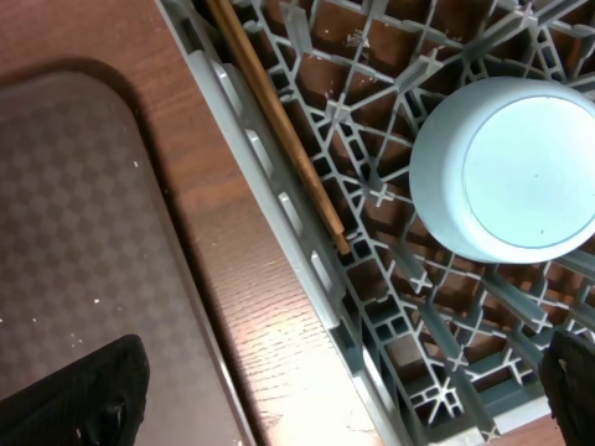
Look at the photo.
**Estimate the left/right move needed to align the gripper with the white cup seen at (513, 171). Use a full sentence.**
The sideways correction needed to align the end effector with the white cup seen at (513, 171) is 9.2 cm to the right.

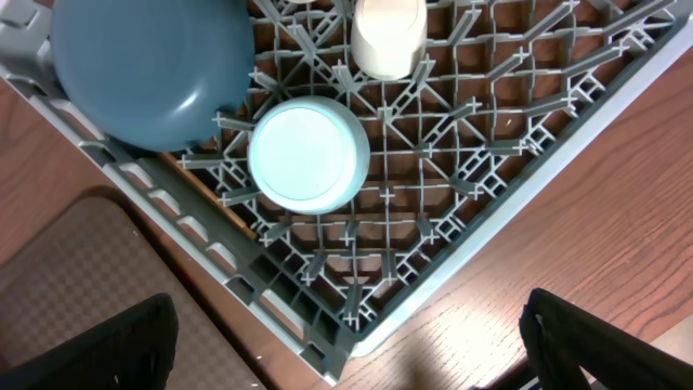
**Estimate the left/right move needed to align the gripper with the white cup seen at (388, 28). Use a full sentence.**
The sideways correction needed to align the end effector with the white cup seen at (388, 28) is 3.4 cm to the right.

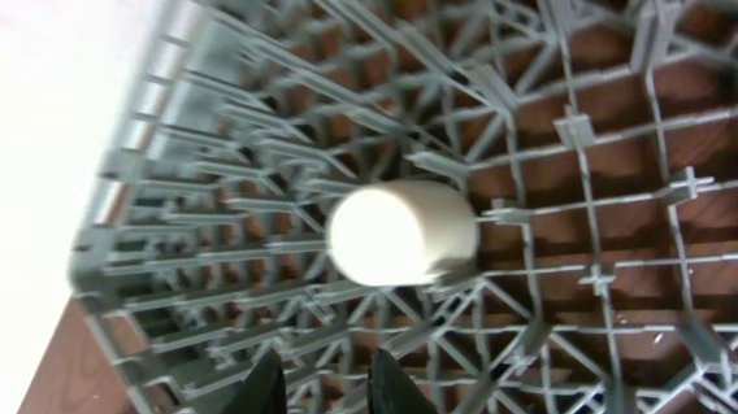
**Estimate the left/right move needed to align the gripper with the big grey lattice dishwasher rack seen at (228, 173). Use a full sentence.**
The sideways correction needed to align the end effector with the big grey lattice dishwasher rack seen at (228, 173) is 9.5 cm to the left.

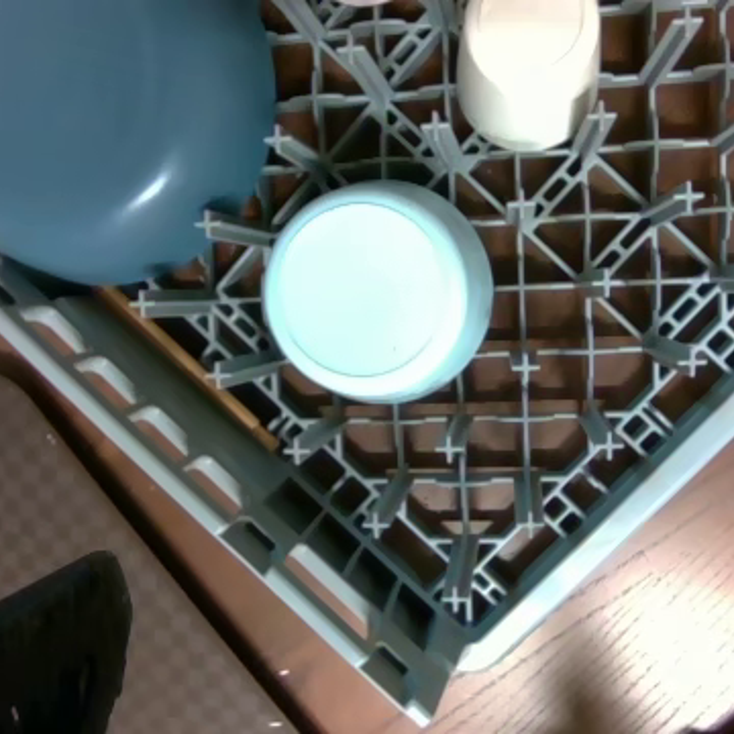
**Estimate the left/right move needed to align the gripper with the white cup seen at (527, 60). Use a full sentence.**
The sideways correction needed to align the end effector with the white cup seen at (527, 60) is 3.5 cm to the right.

